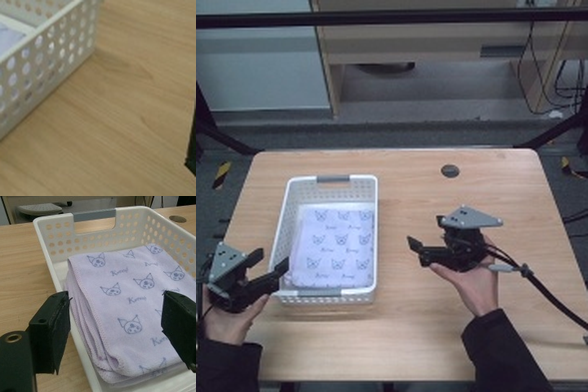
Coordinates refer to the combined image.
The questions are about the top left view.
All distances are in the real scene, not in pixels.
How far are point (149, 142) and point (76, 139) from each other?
55 mm

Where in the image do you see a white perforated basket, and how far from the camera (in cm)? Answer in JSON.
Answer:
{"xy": [51, 21], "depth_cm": 23.9}

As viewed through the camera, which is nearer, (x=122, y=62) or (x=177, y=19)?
(x=122, y=62)

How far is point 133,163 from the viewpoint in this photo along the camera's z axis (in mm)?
256

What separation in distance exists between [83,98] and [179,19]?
0.164 m

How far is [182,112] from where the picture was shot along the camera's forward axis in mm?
295

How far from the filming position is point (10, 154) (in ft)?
0.831

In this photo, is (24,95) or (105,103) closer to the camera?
(24,95)

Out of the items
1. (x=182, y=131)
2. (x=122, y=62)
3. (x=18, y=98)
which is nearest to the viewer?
(x=18, y=98)

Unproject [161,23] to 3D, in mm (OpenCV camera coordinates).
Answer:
(68, -82, 388)

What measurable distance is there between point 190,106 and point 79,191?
4.80 inches

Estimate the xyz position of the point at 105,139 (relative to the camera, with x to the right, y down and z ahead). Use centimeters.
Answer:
(0.4, 3.2, 27.0)

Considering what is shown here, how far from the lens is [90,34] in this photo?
1.017 feet

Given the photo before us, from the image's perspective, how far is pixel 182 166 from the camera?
0.846ft

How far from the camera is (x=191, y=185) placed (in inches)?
9.77

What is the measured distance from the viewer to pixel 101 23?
38.3 centimetres

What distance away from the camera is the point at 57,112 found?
0.285m

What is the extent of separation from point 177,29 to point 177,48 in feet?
0.112
